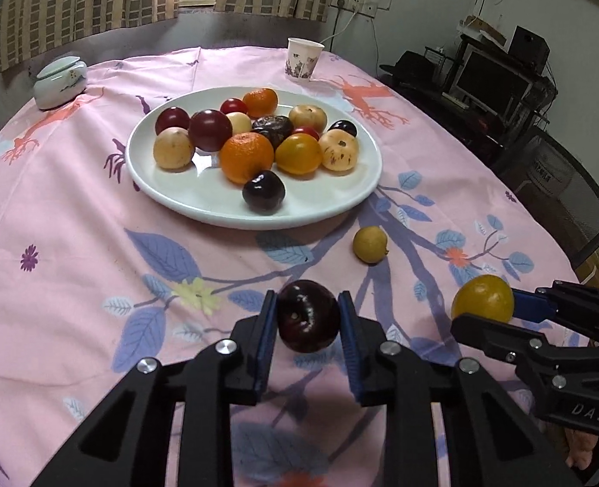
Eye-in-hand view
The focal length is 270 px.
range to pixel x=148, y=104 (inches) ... 12
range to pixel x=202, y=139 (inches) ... 8
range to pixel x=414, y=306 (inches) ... 7
